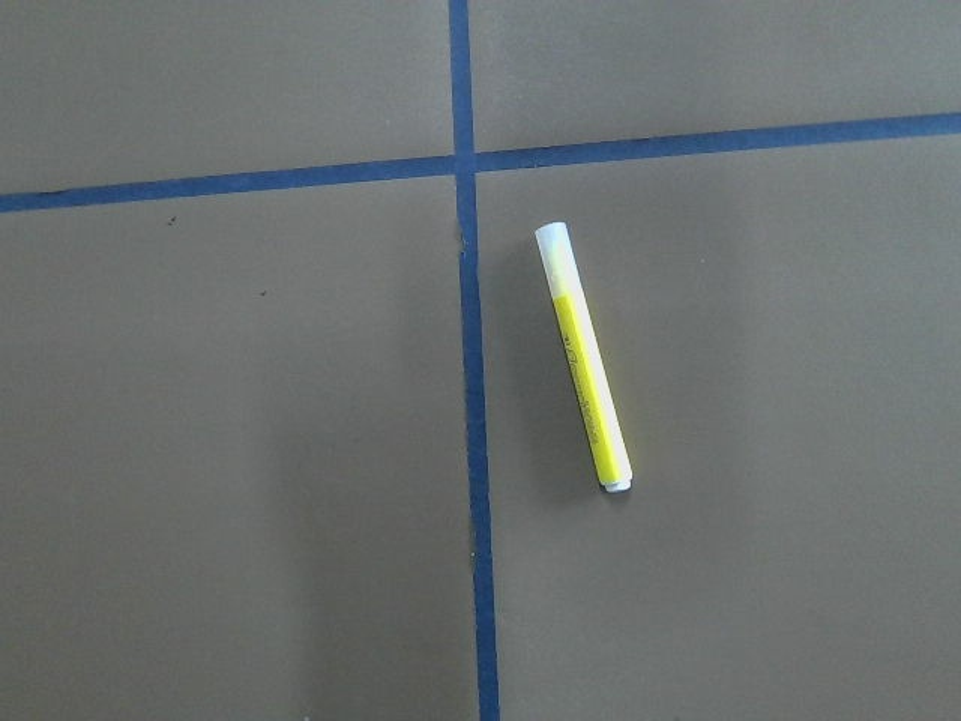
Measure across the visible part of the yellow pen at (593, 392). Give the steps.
Real size ≈ 13.3 cm
Edges: (548, 223), (619, 491)
Size in the image = √((619 - 548)² + (491 - 223)²) = 277 px
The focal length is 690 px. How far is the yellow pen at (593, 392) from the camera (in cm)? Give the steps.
Depth = focal length × real size / size in the image = 690 × 13.3 / 277 = 33.1 cm
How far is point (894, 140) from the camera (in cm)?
33.6
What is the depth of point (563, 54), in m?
0.355
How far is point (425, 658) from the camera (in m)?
0.347
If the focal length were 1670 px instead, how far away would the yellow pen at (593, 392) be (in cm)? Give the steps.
Depth = focal length × real size / size in the image = 1670 × 13.3 / 277 = 80.2 cm
